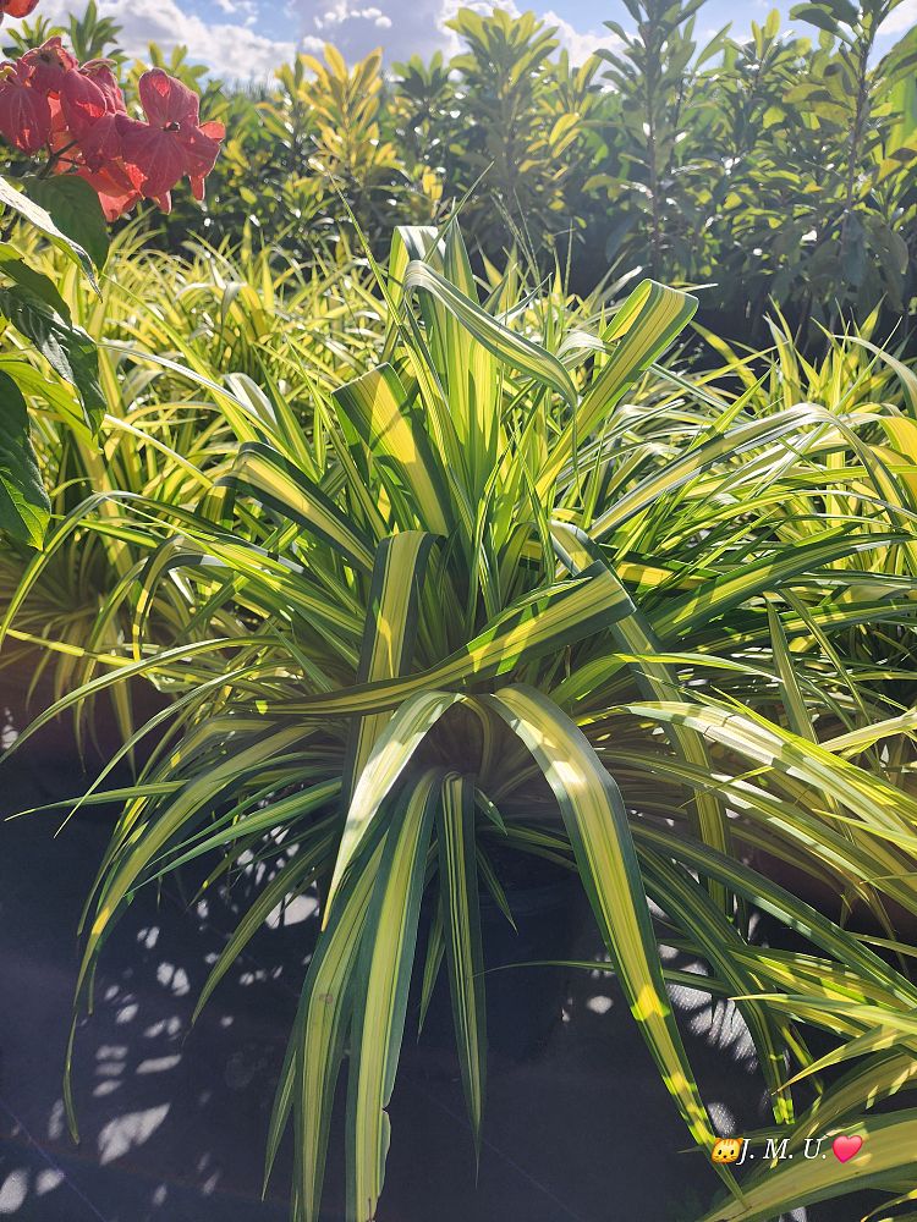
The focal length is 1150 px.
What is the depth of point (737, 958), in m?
0.970
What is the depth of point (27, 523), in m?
1.134
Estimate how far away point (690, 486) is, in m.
1.197
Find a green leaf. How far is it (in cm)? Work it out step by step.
Pixel: (607, 881)
Opposite edges: (533, 691), (728, 1182)
Span in the image = sqrt((728 - 533)^2 + (1182 - 691)^2) = 528 px
True span: about 39.4 cm
Depth = focal length * true span / span in the image = 1150 * 39.4 / 528 = 85.8 cm
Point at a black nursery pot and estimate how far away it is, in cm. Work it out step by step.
Pixel: (516, 985)
Opposite edges: (450, 1049), (563, 870)
Span in the image = sqrt((563 - 450)^2 + (1049 - 870)^2) = 212 px
True span: about 21.3 cm
Depth = focal length * true span / span in the image = 1150 * 21.3 / 212 = 115.5 cm
